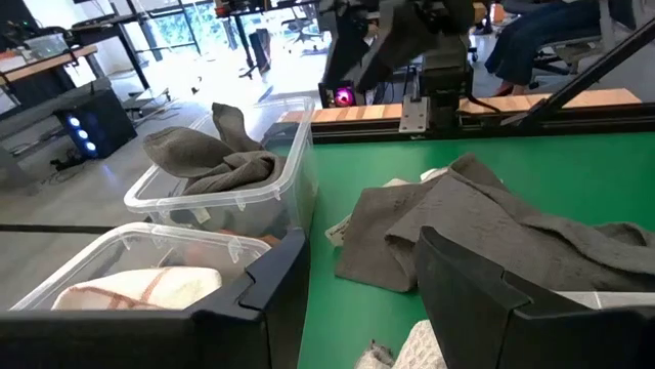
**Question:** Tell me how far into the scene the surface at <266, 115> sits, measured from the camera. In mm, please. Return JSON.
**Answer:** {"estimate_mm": 564}

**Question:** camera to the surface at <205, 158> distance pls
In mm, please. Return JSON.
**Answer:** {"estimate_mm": 445}

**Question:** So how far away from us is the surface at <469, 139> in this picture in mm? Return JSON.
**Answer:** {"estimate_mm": 626}

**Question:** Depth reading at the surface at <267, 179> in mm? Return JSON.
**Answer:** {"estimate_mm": 406}

